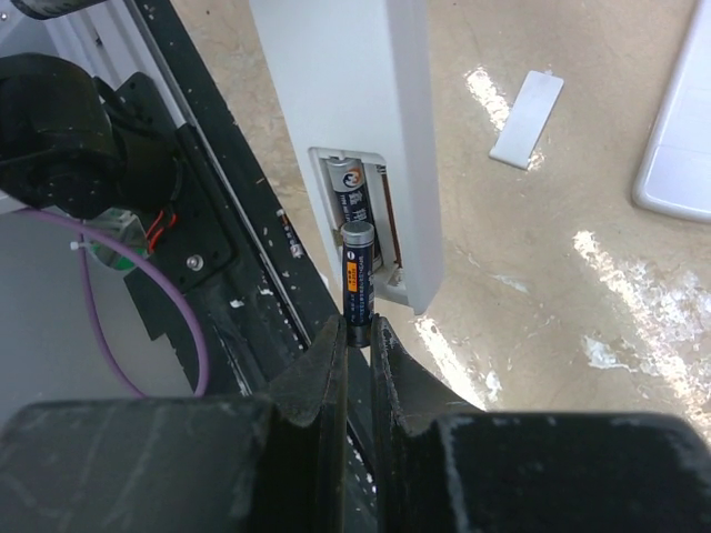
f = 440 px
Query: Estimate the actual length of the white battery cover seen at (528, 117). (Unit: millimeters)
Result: 64mm.
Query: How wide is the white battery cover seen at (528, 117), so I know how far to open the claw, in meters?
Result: 0.025m.
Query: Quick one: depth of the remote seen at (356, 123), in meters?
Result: 0.105m.
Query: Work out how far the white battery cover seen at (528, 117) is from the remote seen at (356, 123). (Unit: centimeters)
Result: 22.3cm.
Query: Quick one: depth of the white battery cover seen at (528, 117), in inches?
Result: 11.3in.
